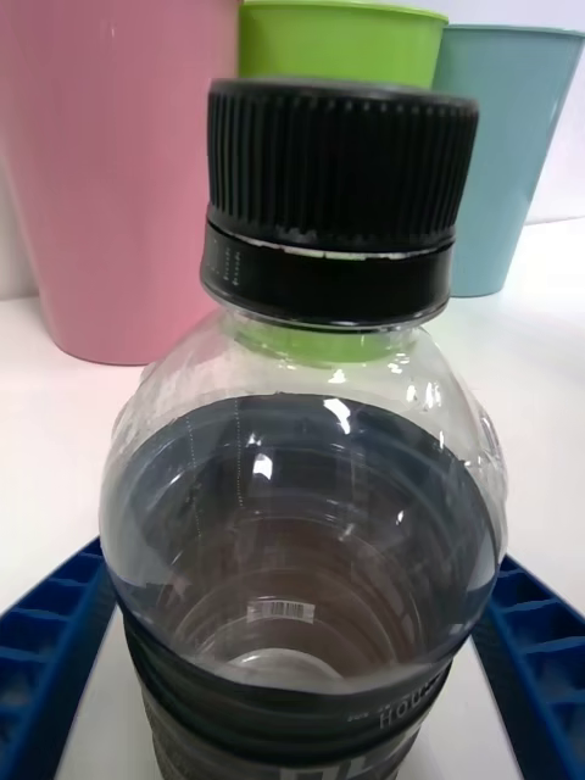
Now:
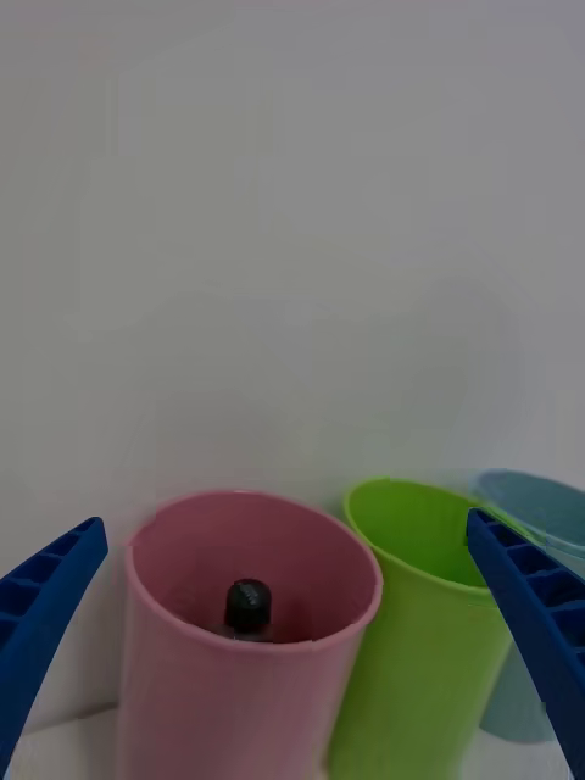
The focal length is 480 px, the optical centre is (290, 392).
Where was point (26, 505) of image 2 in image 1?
out of view
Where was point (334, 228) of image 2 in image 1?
out of view
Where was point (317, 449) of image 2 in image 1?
out of view
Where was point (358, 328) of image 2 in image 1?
out of view
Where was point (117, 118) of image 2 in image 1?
out of view
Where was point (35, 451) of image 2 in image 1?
out of view
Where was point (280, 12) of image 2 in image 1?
out of view
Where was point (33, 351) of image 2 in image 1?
out of view
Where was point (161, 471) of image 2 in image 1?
out of view
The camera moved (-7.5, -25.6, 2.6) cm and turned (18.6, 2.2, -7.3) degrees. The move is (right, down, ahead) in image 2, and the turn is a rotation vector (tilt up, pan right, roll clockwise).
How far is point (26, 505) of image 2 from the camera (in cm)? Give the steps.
Same point in image 1: out of view, so can't triangulate
Depth ≈ 33.8 cm
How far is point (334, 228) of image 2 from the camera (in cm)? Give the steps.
Same point in image 1: out of view, so can't triangulate
Depth ≈ 38.2 cm
